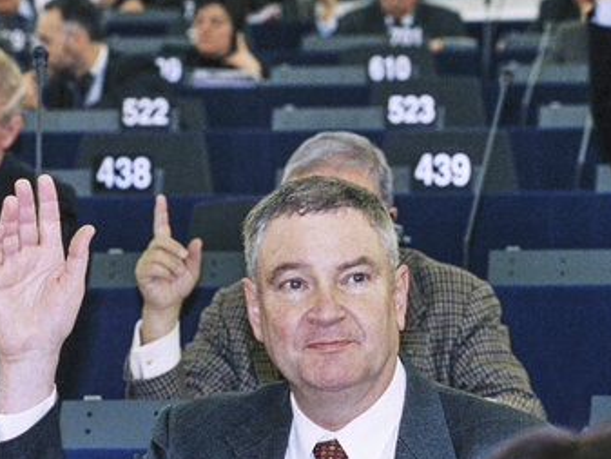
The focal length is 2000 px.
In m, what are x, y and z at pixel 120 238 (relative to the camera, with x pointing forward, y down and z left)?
(5.99, 0.03, 0.55)

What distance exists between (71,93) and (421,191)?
3.05 meters

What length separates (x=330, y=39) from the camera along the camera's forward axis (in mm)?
11260

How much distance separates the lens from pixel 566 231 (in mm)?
6028

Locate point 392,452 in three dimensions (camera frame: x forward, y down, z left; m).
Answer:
(2.66, 0.30, -0.12)

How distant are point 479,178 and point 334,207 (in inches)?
150

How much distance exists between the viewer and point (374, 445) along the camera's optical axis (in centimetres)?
266

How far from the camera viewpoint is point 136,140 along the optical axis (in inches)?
277

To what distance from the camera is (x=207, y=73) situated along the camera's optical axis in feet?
31.1

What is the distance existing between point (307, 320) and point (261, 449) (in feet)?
0.67

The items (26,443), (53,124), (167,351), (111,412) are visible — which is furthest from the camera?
(53,124)

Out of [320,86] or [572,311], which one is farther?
[320,86]

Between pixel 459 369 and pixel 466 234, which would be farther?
pixel 466 234

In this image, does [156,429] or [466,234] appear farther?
[466,234]

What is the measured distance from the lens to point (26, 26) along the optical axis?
11399 mm

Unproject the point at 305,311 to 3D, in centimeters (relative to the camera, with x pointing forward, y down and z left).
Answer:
(261, 11, 0)

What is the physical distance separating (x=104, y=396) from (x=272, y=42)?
769 centimetres

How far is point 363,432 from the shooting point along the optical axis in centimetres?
266

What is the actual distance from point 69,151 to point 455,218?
211 centimetres

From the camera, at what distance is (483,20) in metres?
12.9

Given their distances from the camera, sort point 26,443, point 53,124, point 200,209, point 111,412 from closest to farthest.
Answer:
point 26,443, point 111,412, point 200,209, point 53,124

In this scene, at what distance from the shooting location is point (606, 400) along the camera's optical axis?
3.32 meters

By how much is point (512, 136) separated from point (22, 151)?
178 centimetres
